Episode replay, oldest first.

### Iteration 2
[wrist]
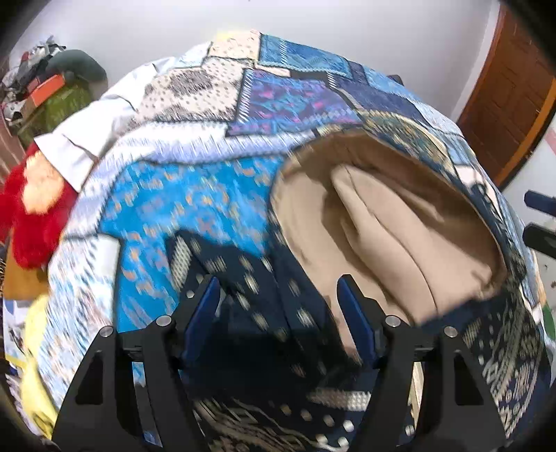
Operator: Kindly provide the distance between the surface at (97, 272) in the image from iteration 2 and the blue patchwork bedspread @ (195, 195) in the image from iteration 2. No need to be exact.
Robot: approximately 15 cm
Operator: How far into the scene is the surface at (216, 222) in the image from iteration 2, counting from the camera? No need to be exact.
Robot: approximately 24 cm

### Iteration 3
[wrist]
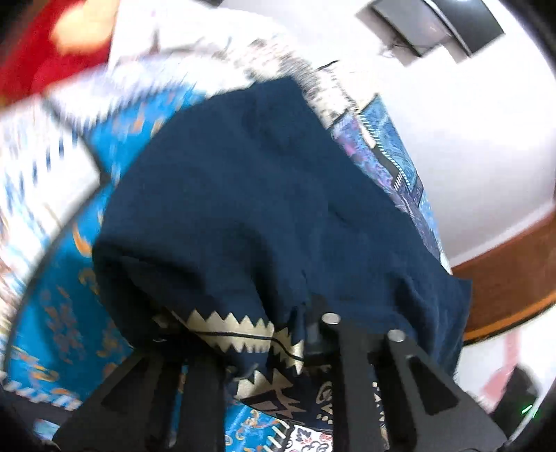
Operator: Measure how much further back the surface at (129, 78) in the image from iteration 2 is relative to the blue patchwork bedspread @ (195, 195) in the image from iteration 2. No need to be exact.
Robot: approximately 15 cm
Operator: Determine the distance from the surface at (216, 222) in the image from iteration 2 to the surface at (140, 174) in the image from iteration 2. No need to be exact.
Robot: approximately 12 cm
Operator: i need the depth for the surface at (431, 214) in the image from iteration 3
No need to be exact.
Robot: approximately 56 cm
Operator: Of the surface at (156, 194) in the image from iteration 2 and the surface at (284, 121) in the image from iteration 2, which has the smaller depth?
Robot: the surface at (156, 194) in the image from iteration 2
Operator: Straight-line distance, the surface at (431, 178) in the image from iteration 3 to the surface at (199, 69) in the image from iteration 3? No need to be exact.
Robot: approximately 164 cm
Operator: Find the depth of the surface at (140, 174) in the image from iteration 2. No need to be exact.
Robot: approximately 23 cm
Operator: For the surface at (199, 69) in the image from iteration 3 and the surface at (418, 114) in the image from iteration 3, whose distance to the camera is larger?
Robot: the surface at (418, 114) in the image from iteration 3
